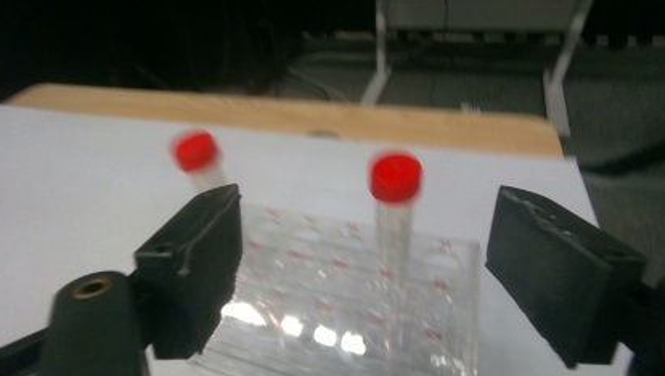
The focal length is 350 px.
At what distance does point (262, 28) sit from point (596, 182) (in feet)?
4.762

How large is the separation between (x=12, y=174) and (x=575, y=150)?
4.784ft

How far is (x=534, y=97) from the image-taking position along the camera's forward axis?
1452mm

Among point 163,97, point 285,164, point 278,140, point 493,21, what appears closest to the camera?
point 285,164

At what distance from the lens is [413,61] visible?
5.850 feet

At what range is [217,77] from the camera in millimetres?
1543

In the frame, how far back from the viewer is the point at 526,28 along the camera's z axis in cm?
138.2

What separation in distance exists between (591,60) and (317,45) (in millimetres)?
1398

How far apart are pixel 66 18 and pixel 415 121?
140.6cm

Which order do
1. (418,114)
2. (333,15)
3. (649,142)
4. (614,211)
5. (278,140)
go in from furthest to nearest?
1. (333,15)
2. (649,142)
3. (614,211)
4. (418,114)
5. (278,140)

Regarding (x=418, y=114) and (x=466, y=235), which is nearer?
(x=466, y=235)

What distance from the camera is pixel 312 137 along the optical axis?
373 mm

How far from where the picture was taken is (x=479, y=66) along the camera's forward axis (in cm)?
168.7

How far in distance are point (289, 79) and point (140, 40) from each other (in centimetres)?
69.3

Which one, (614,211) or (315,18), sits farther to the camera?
(315,18)

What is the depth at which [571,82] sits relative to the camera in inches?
59.85

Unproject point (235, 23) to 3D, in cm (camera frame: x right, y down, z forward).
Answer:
(-40.5, -68.6, 144.5)

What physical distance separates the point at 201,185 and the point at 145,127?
0.309 m

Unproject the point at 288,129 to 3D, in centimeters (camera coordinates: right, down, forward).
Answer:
(-5.4, -7.1, 42.3)

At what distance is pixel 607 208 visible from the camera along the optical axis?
1.047m

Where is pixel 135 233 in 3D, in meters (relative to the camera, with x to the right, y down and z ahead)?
(-0.170, 0.040, 0.299)

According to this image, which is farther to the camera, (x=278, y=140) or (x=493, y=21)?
(x=493, y=21)

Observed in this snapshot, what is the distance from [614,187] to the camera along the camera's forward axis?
109.8 cm
